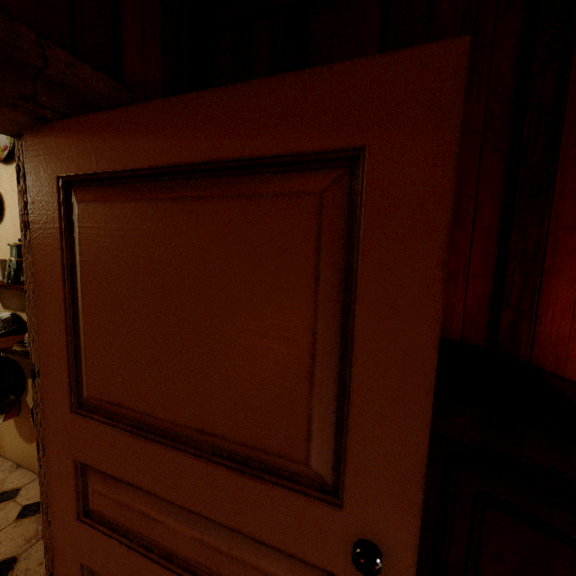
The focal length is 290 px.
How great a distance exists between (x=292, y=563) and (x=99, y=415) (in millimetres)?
652

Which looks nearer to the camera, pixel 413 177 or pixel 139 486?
pixel 413 177

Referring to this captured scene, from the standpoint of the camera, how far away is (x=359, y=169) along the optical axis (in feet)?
1.69

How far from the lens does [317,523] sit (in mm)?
602

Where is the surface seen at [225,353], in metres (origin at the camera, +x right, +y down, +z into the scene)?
(-0.14, 0.15, 0.65)

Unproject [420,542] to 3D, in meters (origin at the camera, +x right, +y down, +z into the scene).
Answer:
(0.32, 0.62, 0.70)

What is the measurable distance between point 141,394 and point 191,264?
1.27 ft

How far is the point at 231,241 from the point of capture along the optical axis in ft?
2.00

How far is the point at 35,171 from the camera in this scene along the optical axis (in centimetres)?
83

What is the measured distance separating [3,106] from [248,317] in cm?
80

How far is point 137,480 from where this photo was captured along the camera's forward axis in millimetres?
796

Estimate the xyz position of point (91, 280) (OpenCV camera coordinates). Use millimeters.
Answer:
(-536, -21, 785)

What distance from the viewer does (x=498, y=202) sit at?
100cm

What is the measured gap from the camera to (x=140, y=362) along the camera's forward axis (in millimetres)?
746

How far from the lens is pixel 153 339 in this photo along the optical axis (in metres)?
0.72

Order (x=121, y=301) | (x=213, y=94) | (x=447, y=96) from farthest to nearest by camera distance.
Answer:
(x=121, y=301)
(x=213, y=94)
(x=447, y=96)

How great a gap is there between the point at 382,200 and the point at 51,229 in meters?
0.90

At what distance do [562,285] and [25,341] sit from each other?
257 cm

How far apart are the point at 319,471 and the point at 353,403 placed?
0.18 metres

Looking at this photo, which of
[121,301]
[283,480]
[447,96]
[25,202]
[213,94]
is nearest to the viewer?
[447,96]

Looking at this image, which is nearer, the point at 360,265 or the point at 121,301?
the point at 360,265

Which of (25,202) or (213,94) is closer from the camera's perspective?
(213,94)

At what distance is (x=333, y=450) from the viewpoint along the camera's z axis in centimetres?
59
